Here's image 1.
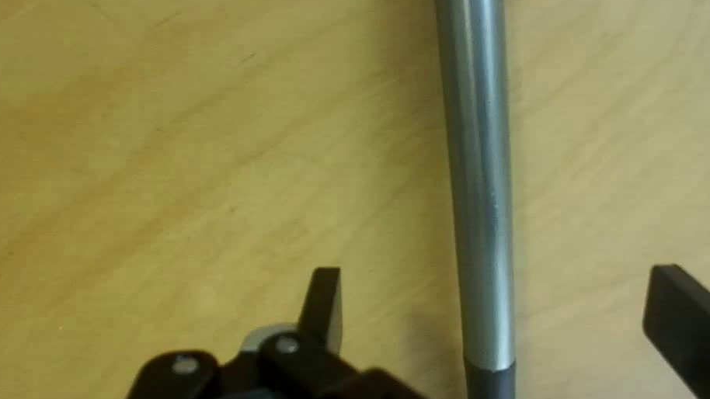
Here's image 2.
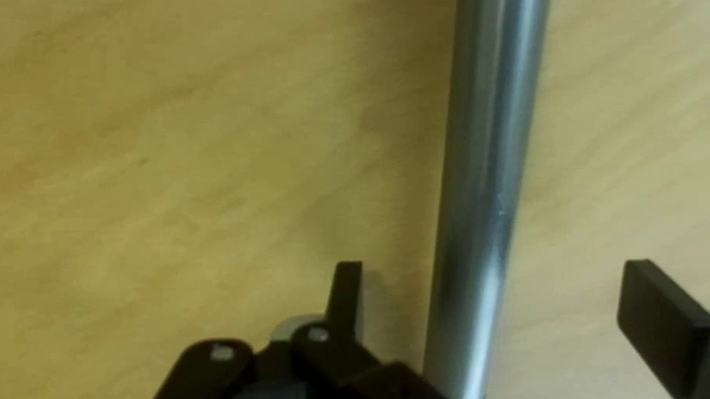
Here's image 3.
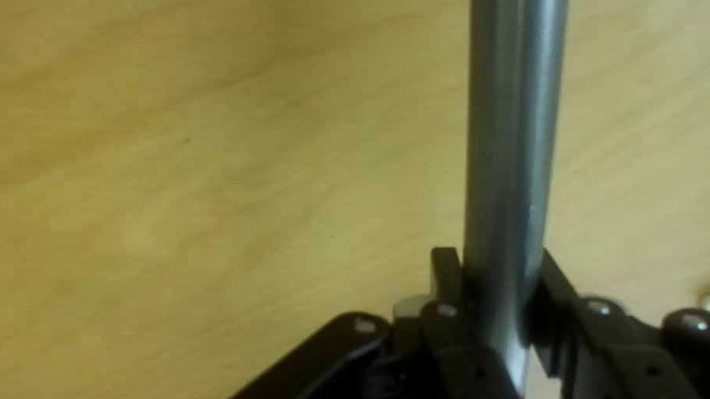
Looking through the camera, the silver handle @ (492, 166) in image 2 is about 13.6 cm away.
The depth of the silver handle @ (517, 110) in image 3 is 11.8 cm.
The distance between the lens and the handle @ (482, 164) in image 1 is 18.2 cm.
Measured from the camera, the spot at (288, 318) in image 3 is 21.2 cm away.
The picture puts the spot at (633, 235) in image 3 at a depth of 21.3 cm.
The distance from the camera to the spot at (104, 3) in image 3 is 15.9 cm.
